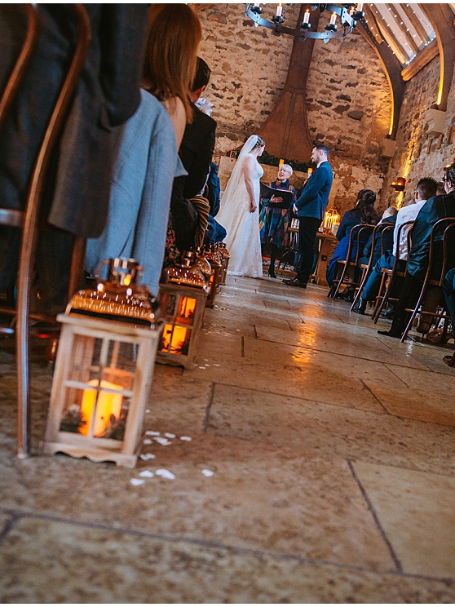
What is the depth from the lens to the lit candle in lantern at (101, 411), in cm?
121.5
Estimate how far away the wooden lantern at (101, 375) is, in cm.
115.2
